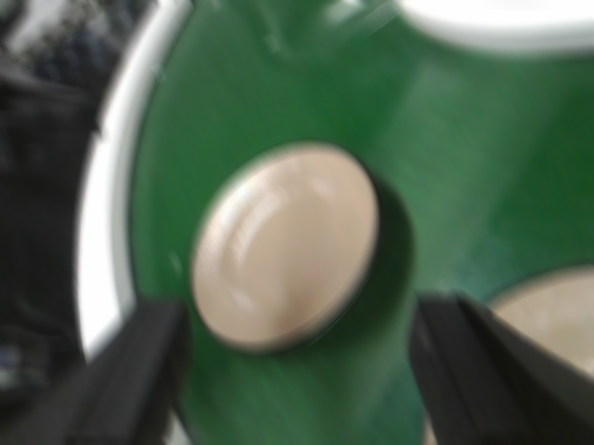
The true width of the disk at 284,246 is twenty-one centimetres.
